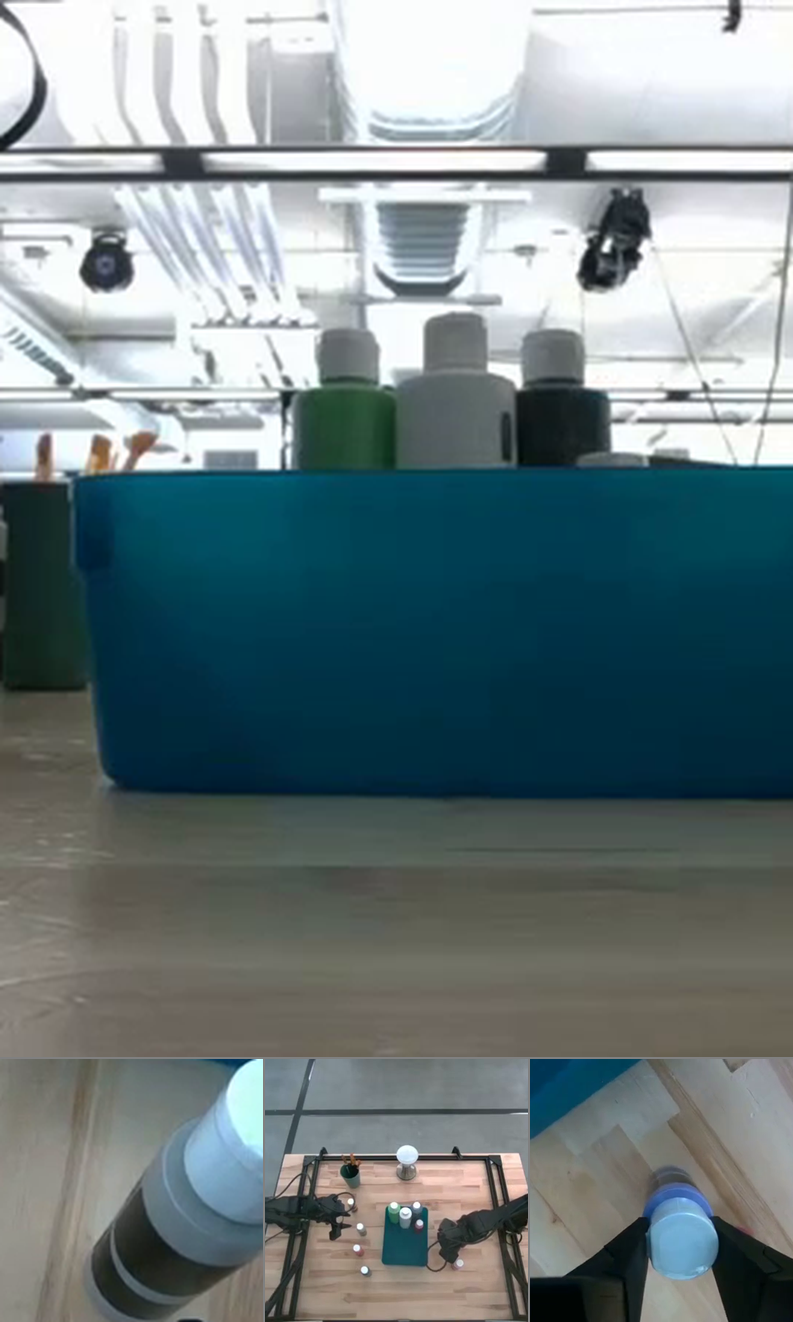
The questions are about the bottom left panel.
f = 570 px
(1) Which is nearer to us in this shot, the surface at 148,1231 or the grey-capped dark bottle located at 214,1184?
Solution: grey-capped dark bottle located at 214,1184
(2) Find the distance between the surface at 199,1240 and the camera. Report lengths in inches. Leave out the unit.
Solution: 5.0
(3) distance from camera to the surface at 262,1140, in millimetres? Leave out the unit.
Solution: 107
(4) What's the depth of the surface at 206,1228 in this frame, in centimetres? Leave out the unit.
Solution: 12.5
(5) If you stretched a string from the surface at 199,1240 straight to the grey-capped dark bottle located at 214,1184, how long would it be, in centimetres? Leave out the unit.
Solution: 1.7
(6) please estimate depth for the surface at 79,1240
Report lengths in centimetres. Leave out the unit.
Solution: 19.8
